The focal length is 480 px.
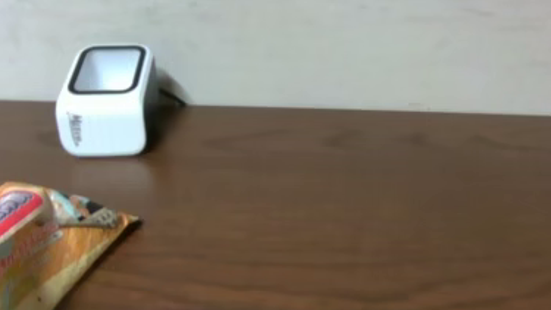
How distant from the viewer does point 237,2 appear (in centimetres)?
56.3

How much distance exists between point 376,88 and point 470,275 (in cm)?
30.7

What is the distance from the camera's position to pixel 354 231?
1.271ft

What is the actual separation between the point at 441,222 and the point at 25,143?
0.45m

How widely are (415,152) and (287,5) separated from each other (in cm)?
22.3

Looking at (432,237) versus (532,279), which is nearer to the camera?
(532,279)

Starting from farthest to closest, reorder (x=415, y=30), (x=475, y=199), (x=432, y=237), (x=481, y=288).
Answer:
(x=415, y=30) > (x=475, y=199) > (x=432, y=237) > (x=481, y=288)

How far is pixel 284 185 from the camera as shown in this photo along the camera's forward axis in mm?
453

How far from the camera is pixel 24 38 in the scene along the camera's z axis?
617 millimetres

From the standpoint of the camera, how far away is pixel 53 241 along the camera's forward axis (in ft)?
1.10

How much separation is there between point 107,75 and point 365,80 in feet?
0.97

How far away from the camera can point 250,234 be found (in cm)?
38.9

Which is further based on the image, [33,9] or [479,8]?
[33,9]

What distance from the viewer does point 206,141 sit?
0.54 m

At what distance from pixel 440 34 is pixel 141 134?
353 mm

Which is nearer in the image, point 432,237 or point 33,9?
point 432,237

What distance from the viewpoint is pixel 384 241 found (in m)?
0.37

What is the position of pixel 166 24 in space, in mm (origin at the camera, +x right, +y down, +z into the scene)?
(-128, -155, 585)

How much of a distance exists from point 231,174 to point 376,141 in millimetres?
168

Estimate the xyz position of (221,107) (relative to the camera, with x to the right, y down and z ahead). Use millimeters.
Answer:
(-68, -59, 619)

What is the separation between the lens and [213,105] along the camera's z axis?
62.8cm

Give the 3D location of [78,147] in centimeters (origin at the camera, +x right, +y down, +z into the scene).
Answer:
(-19.9, -0.7, 50.1)

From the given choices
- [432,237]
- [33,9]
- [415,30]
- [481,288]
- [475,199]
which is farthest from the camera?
[33,9]
